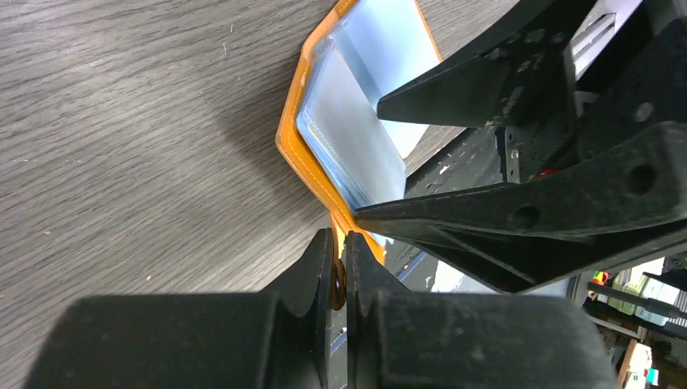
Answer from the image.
A straight line from the surface at x=216, y=147 to the surface at x=340, y=103 would be 6.0 cm long.
The range from the camera to the surface at x=9, y=210 is 11.1 cm.
In this image, the depth of the surface at x=340, y=103 is roughly 16.5 cm.
